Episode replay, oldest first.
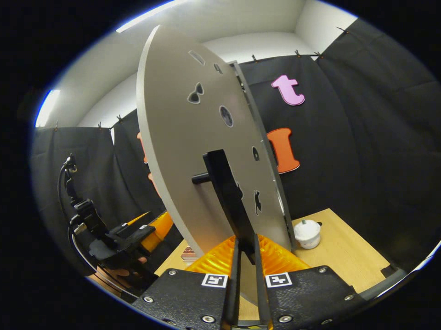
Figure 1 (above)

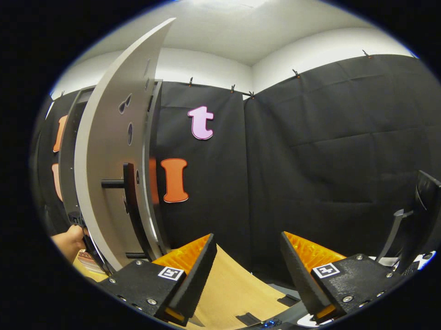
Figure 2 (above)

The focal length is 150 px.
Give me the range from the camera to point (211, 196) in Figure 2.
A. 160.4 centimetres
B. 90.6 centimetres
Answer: B.
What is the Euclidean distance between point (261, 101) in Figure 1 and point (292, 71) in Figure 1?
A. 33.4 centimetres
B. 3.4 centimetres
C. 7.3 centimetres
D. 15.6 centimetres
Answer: A.
